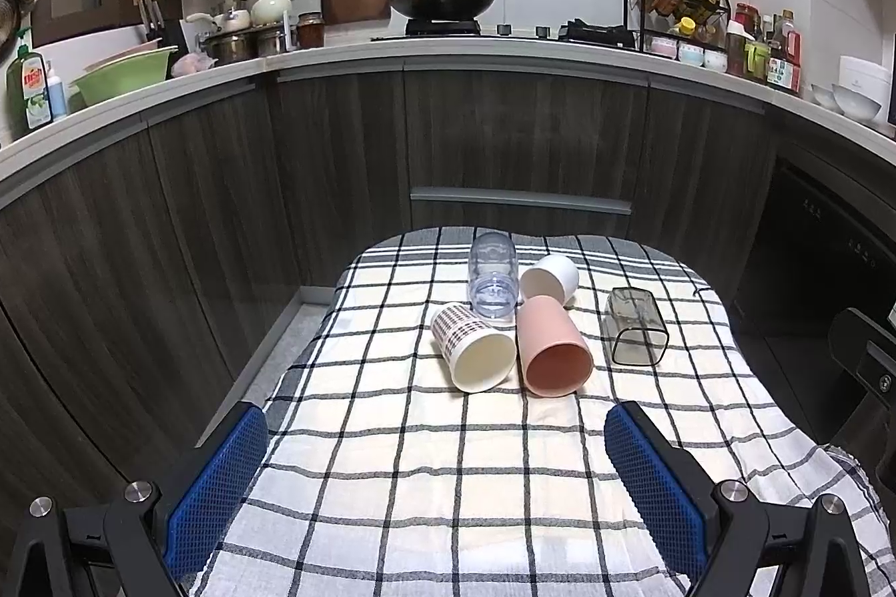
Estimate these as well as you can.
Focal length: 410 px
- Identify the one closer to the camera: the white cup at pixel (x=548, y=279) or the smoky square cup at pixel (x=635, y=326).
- The smoky square cup is closest.
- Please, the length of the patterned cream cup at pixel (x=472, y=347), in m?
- About 0.102 m.
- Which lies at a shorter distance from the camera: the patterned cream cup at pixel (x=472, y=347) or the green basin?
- Going with the patterned cream cup.
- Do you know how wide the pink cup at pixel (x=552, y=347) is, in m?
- Somewhere near 0.069 m.
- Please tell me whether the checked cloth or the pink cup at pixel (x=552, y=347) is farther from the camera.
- The pink cup.
